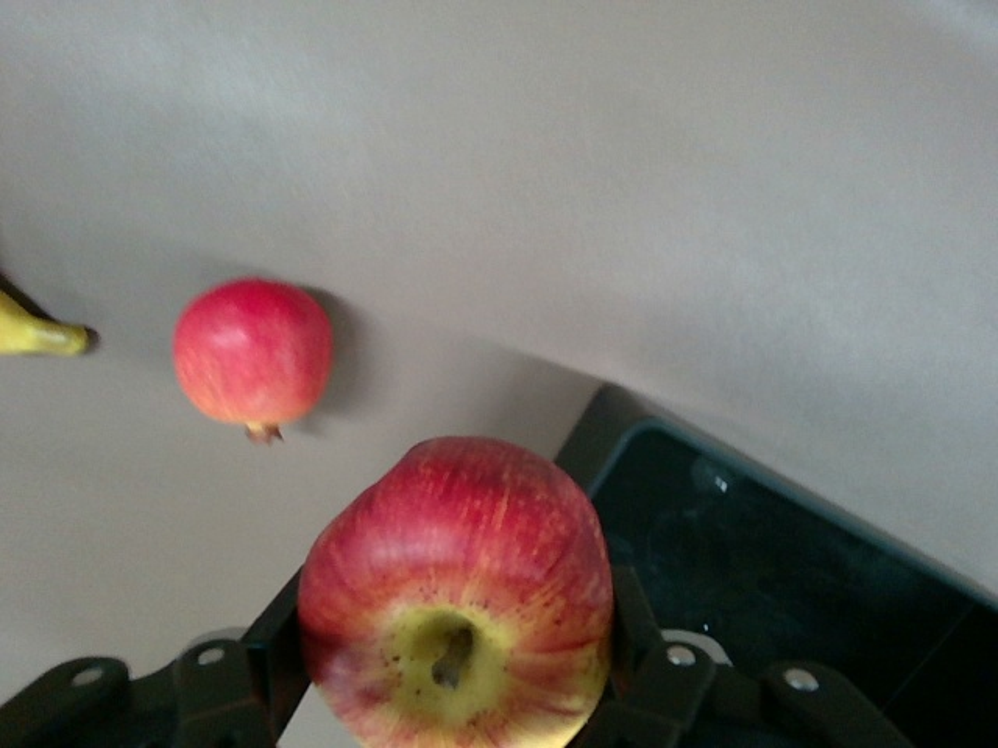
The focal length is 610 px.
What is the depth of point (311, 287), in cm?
34.6
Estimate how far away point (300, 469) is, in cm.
37.5
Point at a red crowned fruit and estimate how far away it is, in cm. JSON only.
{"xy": [254, 338], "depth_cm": 28.3}
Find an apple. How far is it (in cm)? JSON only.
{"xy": [456, 592], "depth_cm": 11.4}
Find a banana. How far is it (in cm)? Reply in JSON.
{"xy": [25, 334], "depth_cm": 33.3}
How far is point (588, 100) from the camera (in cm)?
32.0
